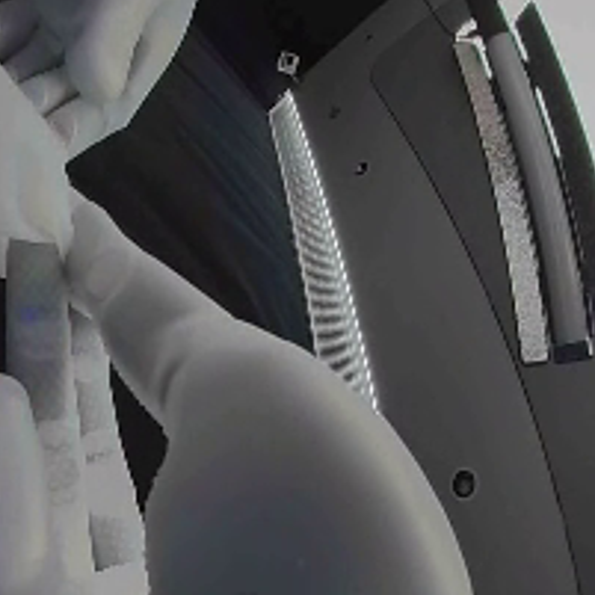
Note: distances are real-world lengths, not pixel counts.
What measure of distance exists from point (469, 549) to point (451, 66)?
194.6 centimetres

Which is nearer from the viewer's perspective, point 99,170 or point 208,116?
point 99,170

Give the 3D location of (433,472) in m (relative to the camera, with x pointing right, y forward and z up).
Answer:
(0.509, 1.372, -0.471)

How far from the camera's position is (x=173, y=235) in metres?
1.104

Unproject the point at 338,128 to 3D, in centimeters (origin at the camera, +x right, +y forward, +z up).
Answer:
(28.8, 251.7, 84.4)

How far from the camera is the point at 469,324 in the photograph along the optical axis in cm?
153.7

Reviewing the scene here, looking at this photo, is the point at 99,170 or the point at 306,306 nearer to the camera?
the point at 99,170

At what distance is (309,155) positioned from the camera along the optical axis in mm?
2538

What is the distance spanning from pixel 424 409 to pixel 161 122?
4.182 feet

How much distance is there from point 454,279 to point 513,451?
60.4cm

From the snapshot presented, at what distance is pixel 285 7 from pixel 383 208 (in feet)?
5.031

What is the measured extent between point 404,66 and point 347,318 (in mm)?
1425

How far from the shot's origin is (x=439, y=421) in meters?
1.439

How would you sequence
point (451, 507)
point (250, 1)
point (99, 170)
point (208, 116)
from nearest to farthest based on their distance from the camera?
point (99, 170), point (451, 507), point (208, 116), point (250, 1)

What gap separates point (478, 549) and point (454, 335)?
63.0 cm

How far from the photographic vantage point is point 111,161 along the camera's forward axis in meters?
0.986

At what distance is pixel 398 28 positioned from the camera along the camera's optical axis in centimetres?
260.0

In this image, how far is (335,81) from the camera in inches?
108.80

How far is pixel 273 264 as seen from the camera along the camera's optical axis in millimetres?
1711

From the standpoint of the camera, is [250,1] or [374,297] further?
[250,1]

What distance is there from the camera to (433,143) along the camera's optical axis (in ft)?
6.645

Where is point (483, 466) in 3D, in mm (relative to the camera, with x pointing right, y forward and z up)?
(664, 1291, -424)

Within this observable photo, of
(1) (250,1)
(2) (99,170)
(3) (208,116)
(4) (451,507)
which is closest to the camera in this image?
(2) (99,170)
